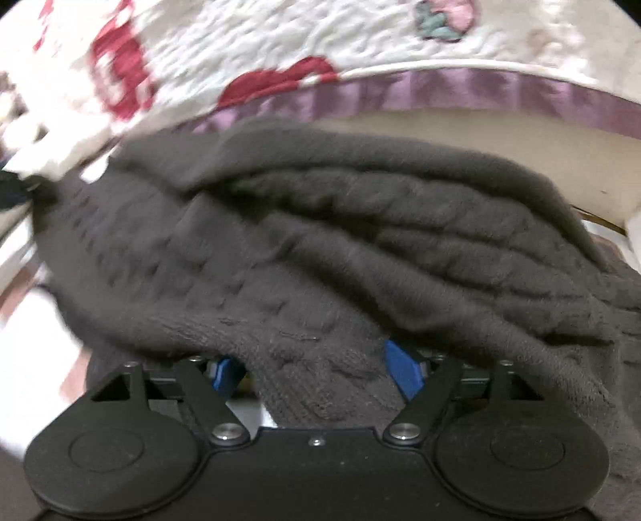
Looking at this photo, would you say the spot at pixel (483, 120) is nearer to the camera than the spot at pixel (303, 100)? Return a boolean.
true
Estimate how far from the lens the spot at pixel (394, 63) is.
0.255 metres or so.
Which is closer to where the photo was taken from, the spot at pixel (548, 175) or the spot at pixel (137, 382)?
The spot at pixel (137, 382) is closest.
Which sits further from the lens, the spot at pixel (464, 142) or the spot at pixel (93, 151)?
The spot at pixel (93, 151) is the more distant one.
